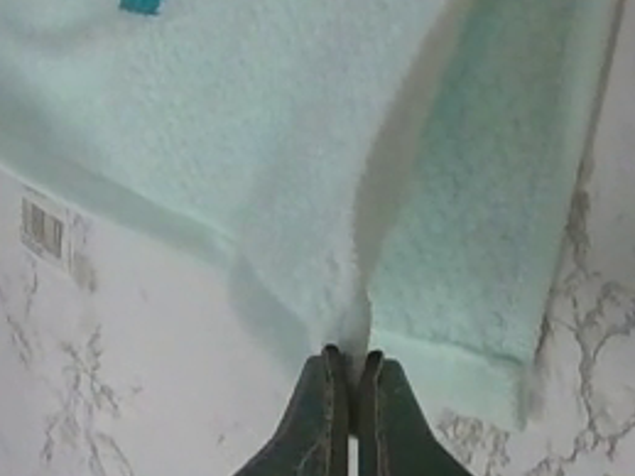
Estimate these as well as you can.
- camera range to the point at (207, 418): 26 centimetres
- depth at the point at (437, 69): 17 centimetres
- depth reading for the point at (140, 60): 22 centimetres
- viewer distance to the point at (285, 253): 21 centimetres
